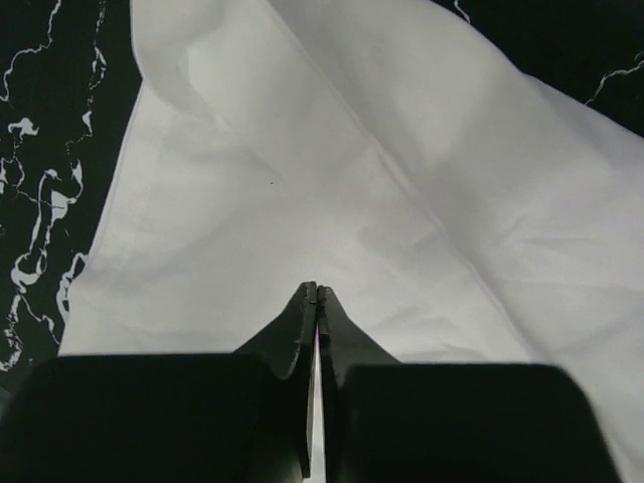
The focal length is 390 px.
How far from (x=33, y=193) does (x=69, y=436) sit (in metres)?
0.28

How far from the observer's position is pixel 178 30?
18.2cm

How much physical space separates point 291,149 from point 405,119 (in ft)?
0.18

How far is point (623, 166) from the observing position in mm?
154

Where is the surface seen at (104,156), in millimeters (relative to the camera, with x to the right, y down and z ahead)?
(-125, -51, 222)

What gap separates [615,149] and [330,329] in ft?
0.45

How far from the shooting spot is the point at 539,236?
0.559 ft

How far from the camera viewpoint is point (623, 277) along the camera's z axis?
16.5 cm

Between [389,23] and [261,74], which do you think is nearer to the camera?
[389,23]

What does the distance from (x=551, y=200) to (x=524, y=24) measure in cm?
7.0

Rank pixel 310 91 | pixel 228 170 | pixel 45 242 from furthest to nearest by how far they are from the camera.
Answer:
pixel 45 242, pixel 228 170, pixel 310 91

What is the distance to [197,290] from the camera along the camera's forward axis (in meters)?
0.23

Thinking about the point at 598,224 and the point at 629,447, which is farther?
the point at 629,447

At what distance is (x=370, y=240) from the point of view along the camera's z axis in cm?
19.3

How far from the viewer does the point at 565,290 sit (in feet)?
0.57

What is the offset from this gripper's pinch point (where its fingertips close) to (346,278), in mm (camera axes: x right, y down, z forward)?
(14, -2, 54)

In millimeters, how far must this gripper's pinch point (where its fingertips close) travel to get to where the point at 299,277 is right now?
63

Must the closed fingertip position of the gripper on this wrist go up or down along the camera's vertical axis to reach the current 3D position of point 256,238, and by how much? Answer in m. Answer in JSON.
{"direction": "up", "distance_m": 0.023}

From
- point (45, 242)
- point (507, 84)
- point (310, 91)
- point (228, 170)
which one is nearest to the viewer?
point (507, 84)

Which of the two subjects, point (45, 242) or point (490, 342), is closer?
point (490, 342)

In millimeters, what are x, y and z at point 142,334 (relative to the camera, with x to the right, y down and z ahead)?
(-121, 60, 260)

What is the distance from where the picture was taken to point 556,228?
167 mm

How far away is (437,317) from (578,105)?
11.0 cm

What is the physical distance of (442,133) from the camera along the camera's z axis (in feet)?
0.55

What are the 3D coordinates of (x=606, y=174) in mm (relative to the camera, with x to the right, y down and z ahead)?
(114, -28, 156)

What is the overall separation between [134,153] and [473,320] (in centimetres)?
20.0

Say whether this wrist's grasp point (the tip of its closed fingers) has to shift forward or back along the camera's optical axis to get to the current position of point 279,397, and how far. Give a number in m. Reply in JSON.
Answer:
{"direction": "back", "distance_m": 0.106}
